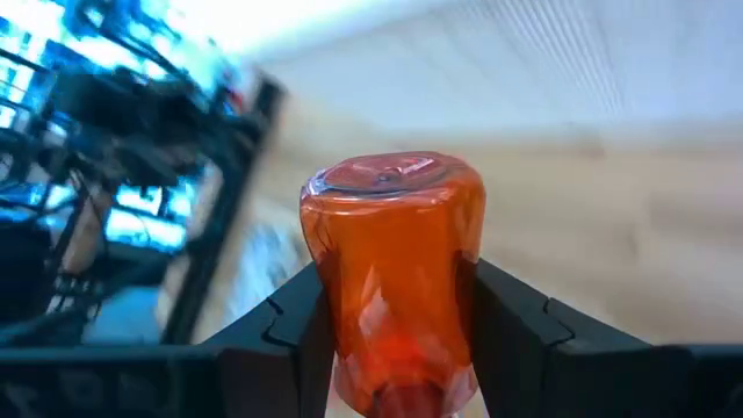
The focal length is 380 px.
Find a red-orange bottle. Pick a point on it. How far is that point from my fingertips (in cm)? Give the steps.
Where the fingertips would meet: pixel (407, 274), depth ≈ 10.9 cm
Red-orange bottle: pixel (394, 273), depth ≈ 8.1 cm
Ahead = object depth - fingertip depth = 8.1 - 10.9 = -2.8 cm
Right of the fingertips ≈ -0.6 cm
Down from the fingertips ≈ -0.5 cm
Straight-line distance = √(ahead² + right² + down²) = √((-2.8)² + (-0.6)² + (-0.5)²) = 2.9 cm
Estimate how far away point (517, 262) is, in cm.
32.9
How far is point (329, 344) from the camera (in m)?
0.083
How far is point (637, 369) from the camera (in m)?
0.043
